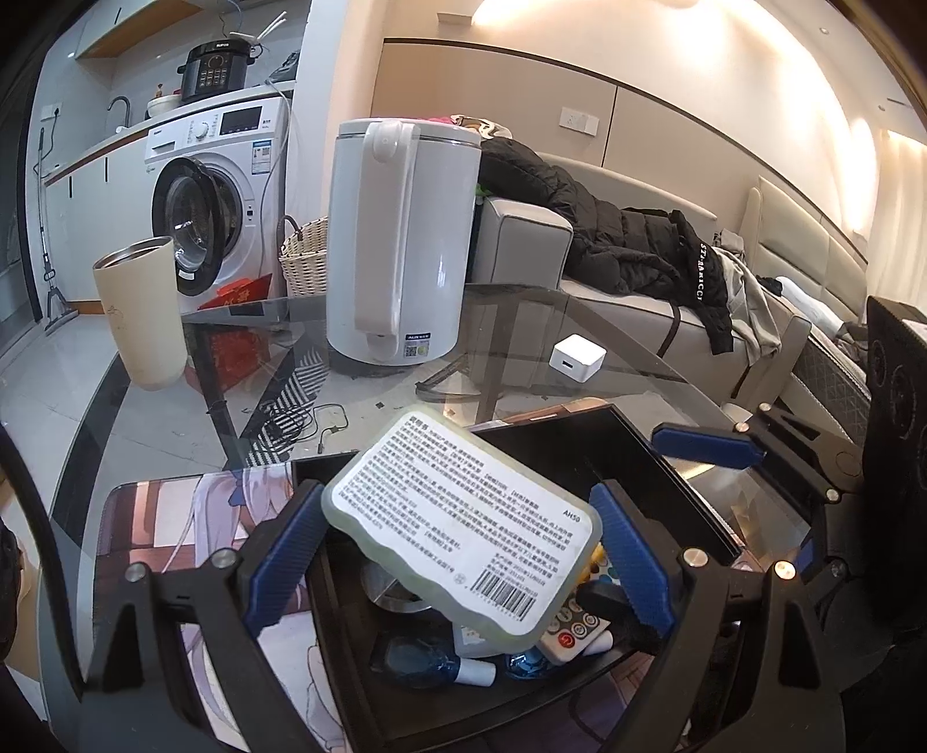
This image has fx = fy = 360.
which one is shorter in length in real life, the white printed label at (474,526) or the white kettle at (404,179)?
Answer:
the white printed label
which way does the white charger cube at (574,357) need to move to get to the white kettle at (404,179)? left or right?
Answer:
left
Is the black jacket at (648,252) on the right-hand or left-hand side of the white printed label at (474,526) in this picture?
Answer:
right
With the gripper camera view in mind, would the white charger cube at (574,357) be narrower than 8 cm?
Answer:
yes
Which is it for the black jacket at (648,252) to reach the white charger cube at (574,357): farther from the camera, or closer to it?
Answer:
closer
